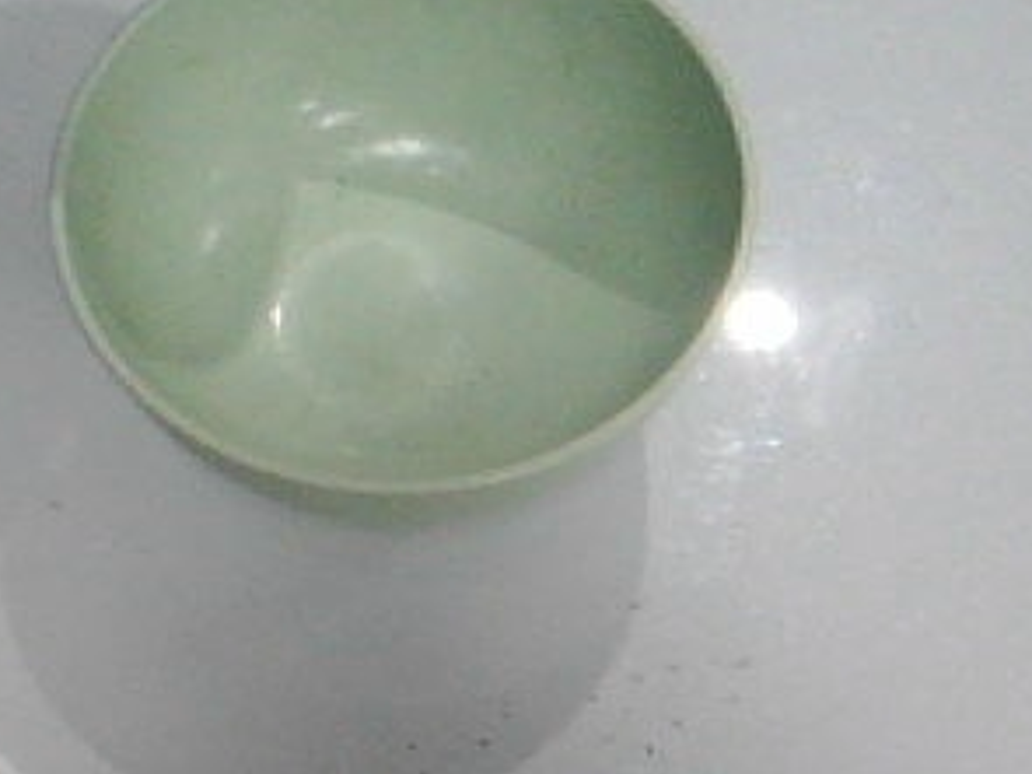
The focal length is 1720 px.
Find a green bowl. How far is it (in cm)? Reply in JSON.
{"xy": [400, 180], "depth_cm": 38.8}
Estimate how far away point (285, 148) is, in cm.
38.1
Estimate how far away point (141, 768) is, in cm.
34.8
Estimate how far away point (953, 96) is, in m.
0.425
